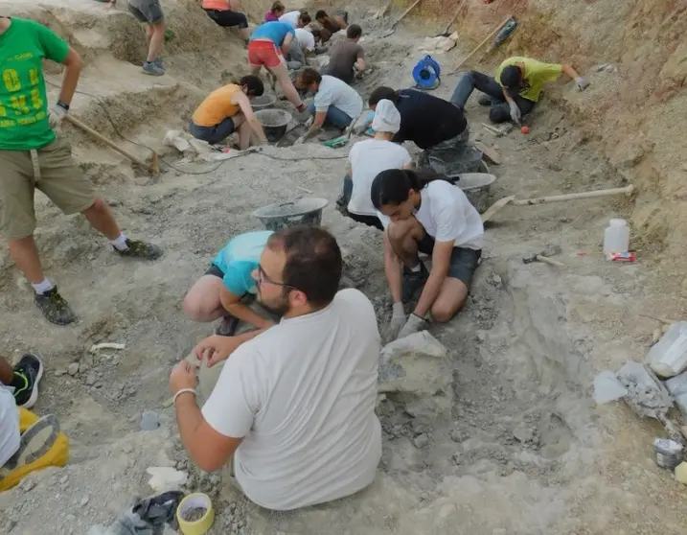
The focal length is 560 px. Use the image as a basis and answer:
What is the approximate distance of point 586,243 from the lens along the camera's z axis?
3928mm

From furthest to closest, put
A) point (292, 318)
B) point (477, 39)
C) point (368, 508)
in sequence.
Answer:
point (477, 39)
point (368, 508)
point (292, 318)

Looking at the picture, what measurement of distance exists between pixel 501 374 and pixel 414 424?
0.70m

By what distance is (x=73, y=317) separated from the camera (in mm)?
3941

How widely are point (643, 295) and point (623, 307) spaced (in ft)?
0.60

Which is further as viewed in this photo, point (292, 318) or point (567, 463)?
point (567, 463)

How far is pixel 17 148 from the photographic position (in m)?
3.57

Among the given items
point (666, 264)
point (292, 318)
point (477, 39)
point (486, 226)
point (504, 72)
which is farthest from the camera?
point (477, 39)

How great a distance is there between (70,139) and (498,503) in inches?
196

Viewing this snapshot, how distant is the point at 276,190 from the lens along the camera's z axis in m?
5.50

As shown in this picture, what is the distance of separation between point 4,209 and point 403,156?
2.84m

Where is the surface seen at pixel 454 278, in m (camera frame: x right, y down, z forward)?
(0.75, 0.07, 3.78)

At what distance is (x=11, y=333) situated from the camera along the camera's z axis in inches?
150

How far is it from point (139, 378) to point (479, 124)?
500 centimetres

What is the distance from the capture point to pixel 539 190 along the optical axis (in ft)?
17.1

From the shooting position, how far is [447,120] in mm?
5145

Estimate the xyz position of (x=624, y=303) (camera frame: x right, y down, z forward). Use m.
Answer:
(1.60, 0.21, 3.18)

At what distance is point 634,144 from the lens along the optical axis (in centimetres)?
457

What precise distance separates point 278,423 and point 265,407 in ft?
0.33

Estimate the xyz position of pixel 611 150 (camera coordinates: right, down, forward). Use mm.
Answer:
(2354, -1030, 4891)

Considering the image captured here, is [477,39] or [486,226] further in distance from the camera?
[477,39]

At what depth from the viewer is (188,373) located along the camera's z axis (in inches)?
82.9

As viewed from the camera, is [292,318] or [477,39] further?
[477,39]
